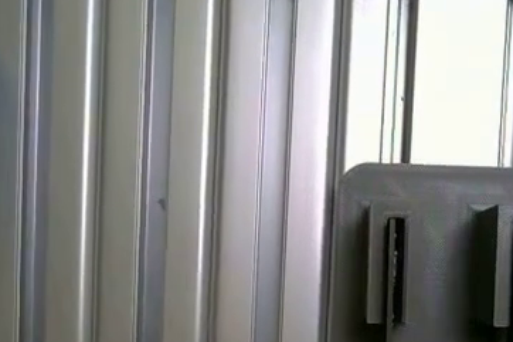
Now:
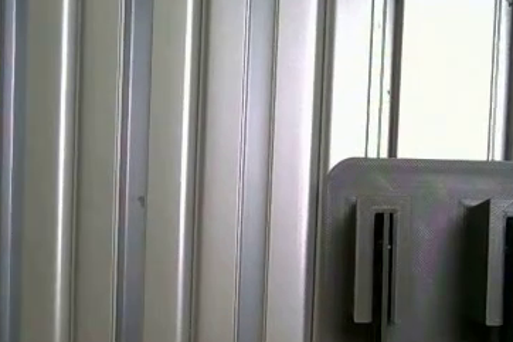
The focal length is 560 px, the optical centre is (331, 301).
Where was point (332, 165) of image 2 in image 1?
[346, 169]
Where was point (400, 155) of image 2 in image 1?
[412, 160]
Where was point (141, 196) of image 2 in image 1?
[161, 199]
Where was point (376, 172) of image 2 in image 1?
[388, 177]
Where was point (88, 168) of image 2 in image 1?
[110, 172]
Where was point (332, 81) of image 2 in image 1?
[346, 88]
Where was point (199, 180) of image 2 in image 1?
[217, 184]
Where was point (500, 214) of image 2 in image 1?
[508, 220]
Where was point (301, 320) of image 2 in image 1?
[315, 319]
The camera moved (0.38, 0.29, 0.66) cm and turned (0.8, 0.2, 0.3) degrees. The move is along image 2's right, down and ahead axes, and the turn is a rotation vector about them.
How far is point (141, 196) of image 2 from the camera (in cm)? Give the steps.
Match in image 1: (161, 199)
Lens distortion: small
Without the rotation = (161, 199) rotated by (-0.8, -0.2, -0.3) degrees = (159, 208)
Shift in x = 159 - 141 = 18 px
Pixels from centre = 159 - 331 = -172 px
Depth = (focal length · move right - pixels from centre · move ahead) / shift = (560 · 0.38 - (-172) · 0.66) / 18 = (212.8 - (-113.52)) / 18 = 326.32 / 18 = 18.1 cm
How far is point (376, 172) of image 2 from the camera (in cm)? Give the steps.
Match in image 1: (388, 177)
Lens distortion: small
Without the rotation = (388, 177) rotated by (-0.8, -0.2, -0.3) degrees = (385, 185)
Shift in y = 185 - 172 = 13 px
Pixels from centre = 185 - 301 = -116 px
Depth = (focal length · move down - pixels from centre · move ahead) / shift = (560 · 0.29 - (-116) · 0.66) / 13 = (162.4 - (-76.56)) / 13 = 238.96 / 13 = 18.4 cm
